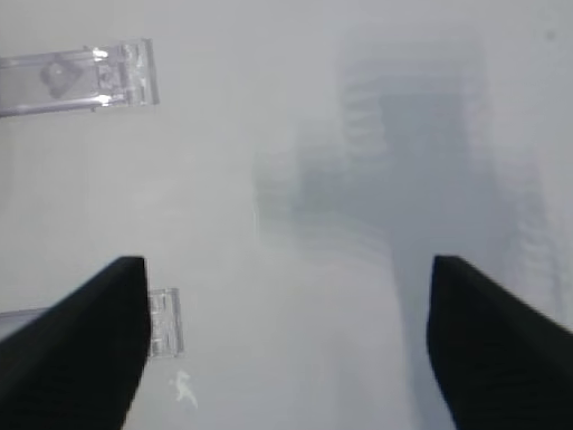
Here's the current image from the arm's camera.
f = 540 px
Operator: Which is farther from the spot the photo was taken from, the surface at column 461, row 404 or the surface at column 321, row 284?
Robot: surface at column 321, row 284
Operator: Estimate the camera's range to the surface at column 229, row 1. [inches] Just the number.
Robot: 12.3
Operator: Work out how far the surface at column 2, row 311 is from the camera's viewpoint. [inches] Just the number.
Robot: 12.8
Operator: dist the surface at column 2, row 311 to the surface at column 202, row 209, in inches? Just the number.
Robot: 5.1
